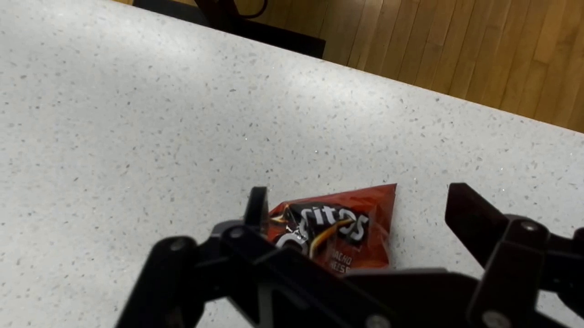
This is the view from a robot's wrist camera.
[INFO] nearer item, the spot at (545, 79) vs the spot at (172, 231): The spot at (172, 231).
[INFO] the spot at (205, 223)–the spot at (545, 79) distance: 1212 mm.
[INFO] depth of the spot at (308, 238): 191 mm.
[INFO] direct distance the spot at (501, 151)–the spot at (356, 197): 124 mm.
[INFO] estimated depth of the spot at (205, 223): 247 mm.
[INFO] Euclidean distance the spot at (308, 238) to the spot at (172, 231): 112 mm.
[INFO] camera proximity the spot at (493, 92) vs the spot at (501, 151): The spot at (501, 151).
